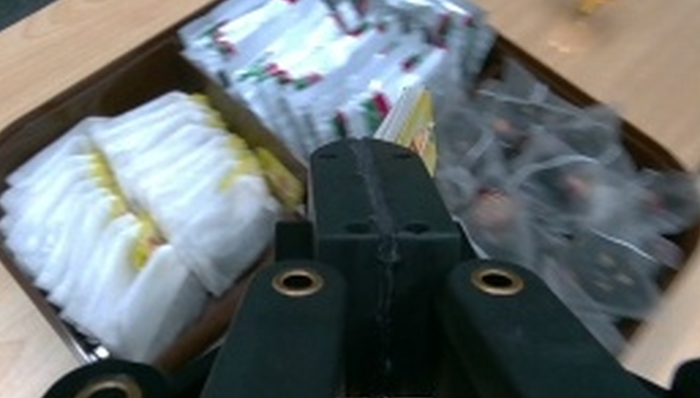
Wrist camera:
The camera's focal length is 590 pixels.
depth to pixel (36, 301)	235mm
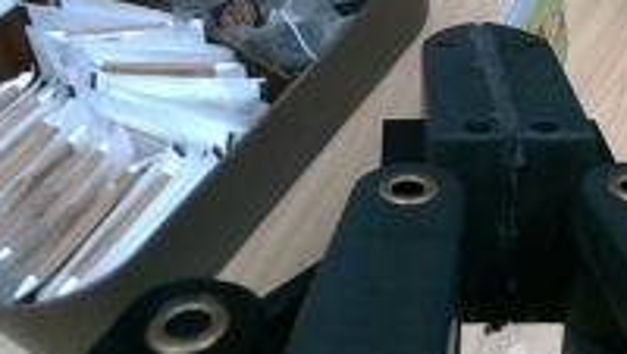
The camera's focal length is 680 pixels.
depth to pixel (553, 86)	100mm
